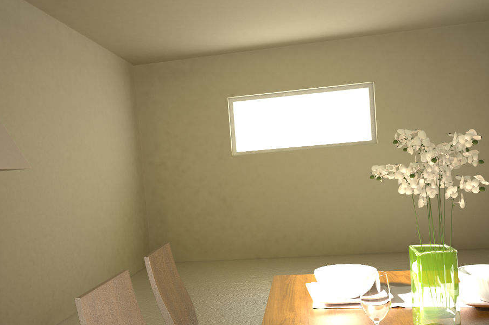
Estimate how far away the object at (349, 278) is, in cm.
184.4
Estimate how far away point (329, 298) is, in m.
1.830
